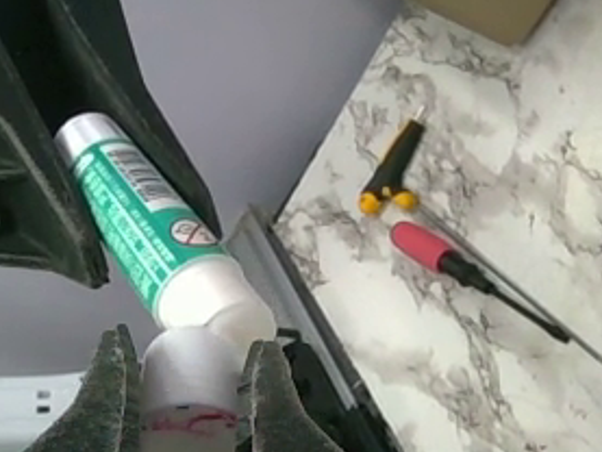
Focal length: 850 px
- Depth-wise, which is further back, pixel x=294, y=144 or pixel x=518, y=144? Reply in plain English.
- Pixel x=294, y=144, it's more distant.
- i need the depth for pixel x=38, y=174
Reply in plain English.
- Its depth is about 18.1 cm.
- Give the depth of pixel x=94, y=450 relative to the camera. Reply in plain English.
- Estimated at 9.2 cm.
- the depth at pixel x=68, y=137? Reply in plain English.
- The depth is 19.1 cm.
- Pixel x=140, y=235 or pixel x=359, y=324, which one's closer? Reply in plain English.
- It's pixel x=140, y=235.
